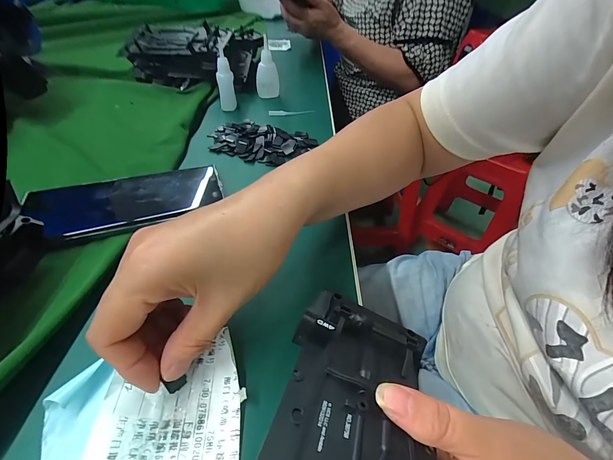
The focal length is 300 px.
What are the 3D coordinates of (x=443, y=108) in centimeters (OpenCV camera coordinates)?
(10.5, -9.3, 23.1)

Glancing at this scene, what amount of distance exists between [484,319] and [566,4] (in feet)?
0.808

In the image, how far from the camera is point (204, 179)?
0.275 m

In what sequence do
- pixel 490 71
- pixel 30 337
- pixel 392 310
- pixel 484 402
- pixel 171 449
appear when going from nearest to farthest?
1. pixel 171 449
2. pixel 30 337
3. pixel 490 71
4. pixel 484 402
5. pixel 392 310

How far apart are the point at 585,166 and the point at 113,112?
494 millimetres

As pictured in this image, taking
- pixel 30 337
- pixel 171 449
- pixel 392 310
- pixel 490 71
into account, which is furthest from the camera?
pixel 392 310

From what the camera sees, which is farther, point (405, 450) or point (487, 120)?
point (487, 120)

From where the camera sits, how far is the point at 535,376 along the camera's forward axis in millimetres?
219

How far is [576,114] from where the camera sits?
0.189 m

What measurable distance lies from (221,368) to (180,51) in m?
0.471

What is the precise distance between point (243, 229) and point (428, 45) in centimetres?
65.9

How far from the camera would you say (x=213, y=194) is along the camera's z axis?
270 millimetres

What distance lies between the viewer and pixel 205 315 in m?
0.142

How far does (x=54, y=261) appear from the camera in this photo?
0.218 meters

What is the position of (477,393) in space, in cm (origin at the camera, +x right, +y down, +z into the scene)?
(15.1, 14.4, 26.6)

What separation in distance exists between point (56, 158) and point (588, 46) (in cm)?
44.2

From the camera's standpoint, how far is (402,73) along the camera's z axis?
665 mm

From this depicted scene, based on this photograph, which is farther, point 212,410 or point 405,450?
point 212,410

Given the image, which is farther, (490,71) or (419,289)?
(419,289)

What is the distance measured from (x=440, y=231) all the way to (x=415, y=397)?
111.5cm

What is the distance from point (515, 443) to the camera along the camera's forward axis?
0.120 meters

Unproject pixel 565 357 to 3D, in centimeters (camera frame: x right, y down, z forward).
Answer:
(16.2, 7.9, 18.8)

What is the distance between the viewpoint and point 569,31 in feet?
0.559
